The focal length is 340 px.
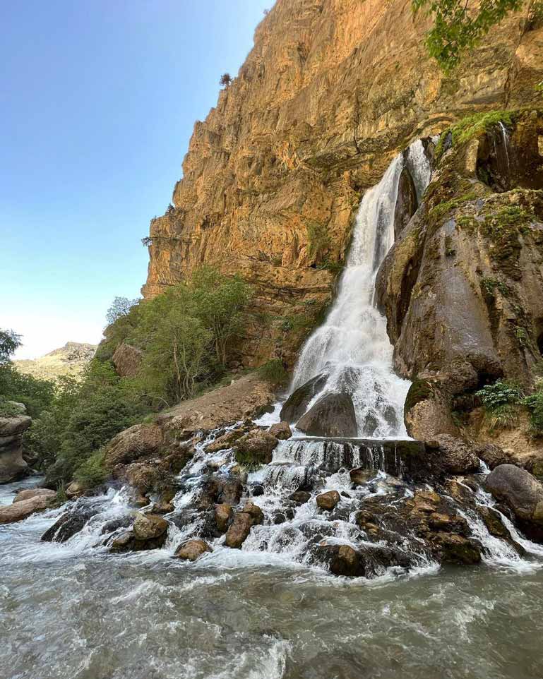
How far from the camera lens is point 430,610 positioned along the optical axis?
502 cm

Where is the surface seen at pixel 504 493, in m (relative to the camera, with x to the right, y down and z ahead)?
(5.39, 3.56, 7.91)

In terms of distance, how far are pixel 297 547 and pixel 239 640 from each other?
9.05 ft

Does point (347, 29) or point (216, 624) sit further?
point (347, 29)

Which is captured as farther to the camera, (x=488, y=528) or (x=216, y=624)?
(x=488, y=528)

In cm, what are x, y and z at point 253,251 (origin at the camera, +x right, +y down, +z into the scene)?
(-162, -809, 3151)

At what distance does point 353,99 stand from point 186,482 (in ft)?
113

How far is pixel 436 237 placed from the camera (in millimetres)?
14822

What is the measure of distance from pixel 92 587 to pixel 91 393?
1475 cm

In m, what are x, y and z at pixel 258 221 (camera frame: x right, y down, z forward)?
(-1.19, -11.15, 32.29)

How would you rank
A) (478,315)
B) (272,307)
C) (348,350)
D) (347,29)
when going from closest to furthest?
(478,315) → (348,350) → (272,307) → (347,29)

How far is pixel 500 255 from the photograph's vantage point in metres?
12.8

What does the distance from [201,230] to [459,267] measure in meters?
33.4

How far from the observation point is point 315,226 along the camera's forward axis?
3064cm

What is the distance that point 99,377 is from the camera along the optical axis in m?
23.0

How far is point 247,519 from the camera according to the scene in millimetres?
7916

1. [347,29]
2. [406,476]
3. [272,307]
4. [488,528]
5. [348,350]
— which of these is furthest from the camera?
[347,29]

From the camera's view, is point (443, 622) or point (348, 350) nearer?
point (443, 622)

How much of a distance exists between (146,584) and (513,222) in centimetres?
1615

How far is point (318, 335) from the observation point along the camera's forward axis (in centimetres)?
2151

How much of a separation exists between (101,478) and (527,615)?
12.0 meters

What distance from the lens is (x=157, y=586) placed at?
5.95 metres

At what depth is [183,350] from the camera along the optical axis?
2113 cm
